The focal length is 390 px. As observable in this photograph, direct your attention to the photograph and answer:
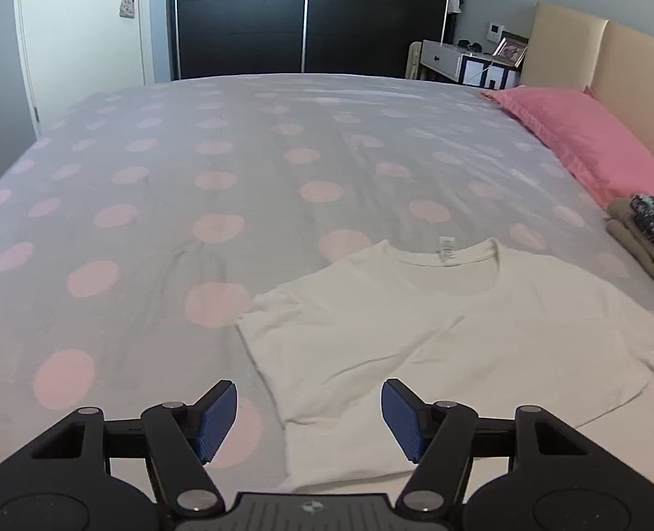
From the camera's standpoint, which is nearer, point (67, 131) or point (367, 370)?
point (367, 370)

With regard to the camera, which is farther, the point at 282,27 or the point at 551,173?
the point at 282,27

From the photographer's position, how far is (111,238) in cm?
50.0

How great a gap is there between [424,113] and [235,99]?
0.557m

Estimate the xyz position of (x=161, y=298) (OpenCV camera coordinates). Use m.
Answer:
(-0.187, 0.035, 0.411)

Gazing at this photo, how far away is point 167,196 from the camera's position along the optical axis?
59.3 centimetres

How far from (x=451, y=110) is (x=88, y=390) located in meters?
1.237

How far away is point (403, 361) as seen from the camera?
0.365 meters

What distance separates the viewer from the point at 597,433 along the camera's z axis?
305 millimetres

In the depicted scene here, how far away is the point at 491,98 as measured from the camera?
4.495 ft

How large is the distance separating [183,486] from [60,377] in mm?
357

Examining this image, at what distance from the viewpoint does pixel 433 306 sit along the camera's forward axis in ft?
1.412

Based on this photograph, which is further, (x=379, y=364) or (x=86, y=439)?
(x=379, y=364)

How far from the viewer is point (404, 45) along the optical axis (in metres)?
2.223

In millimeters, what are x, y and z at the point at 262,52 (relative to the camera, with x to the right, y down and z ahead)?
(-380, -1322, 2113)

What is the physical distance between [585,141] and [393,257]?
859 millimetres

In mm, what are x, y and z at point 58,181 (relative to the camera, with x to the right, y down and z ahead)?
(-548, -185, 647)

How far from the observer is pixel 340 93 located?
116.0 centimetres

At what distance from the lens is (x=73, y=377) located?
1.036ft

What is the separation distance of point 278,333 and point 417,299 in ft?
0.544

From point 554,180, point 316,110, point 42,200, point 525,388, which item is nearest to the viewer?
point 525,388

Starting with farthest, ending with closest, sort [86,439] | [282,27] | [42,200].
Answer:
[282,27]
[42,200]
[86,439]

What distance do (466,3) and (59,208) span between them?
2.596 m
